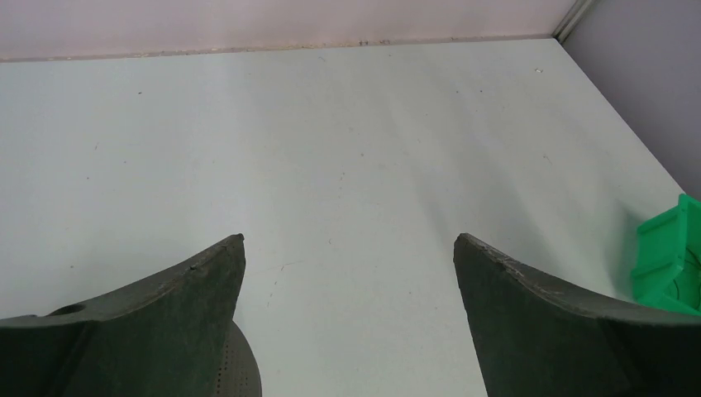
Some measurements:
(1) Give the depth of the point at x=355, y=128 relative to the camera.
A. 575 mm
B. 123 mm
C. 1243 mm
D. 266 mm
Solution: A
(2) From the camera, how far is the point at x=369, y=77?
A. 318 mm
B. 643 mm
Solution: B
(3) How far is the point at x=21, y=59 from where the picture was taken?
A. 528 mm
B. 324 mm
Solution: A
(4) Please determine how far apart the point at x=369, y=77 and the point at x=421, y=356 are.
A. 264 mm
B. 150 mm
C. 466 mm
Solution: C
(5) How far back from the lens is the point at x=255, y=27?
A. 409 mm
B. 902 mm
C. 276 mm
D. 608 mm
Solution: D
(6) Could you estimate how far the point at x=374, y=21 is from the camera?
A. 314 mm
B. 674 mm
Solution: B
